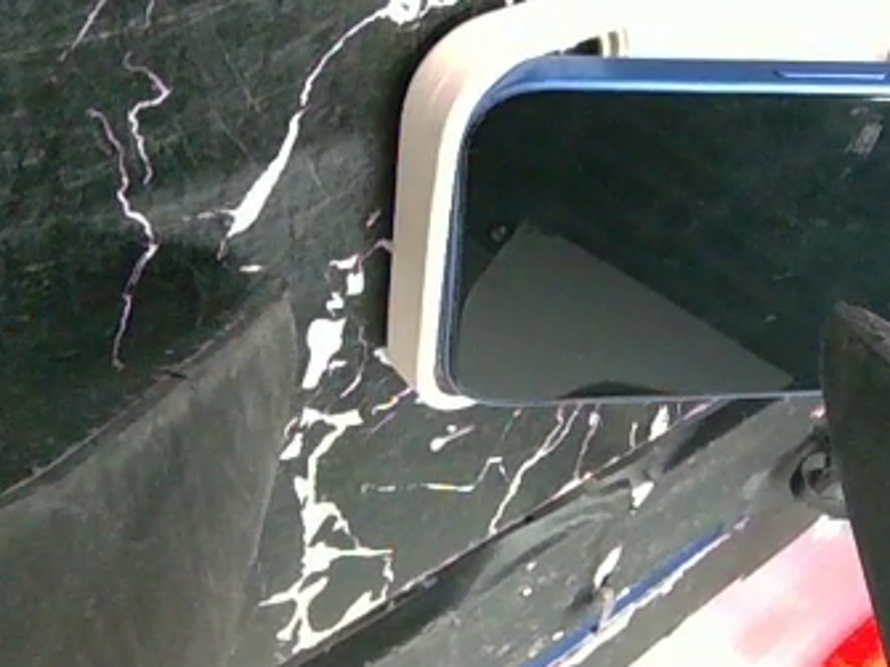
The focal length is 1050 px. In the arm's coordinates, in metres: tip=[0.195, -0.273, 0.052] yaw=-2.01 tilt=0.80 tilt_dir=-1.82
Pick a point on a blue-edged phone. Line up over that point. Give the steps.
Blue-edged phone: pixel (668, 224)
Where the gripper would land: (458, 252)
Gap right in the image ≈ 0.027 m
Gap up in the image ≈ 0.002 m
Image right, in the arm's axes = (cos(yaw), sin(yaw)) = (cos(-2.01), sin(-2.01)) = (-0.425, -0.905)
Image up, in the arm's axes = (-sin(yaw), cos(yaw)) = (0.905, -0.425)
Move = gap right * image right + gap up * image up = 0.027 * (-0.425, -0.905) + 0.002 * (0.905, -0.425) = (-0.010, -0.025) m
New position = tip + move = (0.195, -0.273) + (-0.010, -0.025) = (0.185, -0.298) m
Length of the move = sqrt((-0.010)^2 + (-0.025)^2) = 0.027 m
Lined up before the move (within 0.02 m)? 0.027 >= 0.02, so no
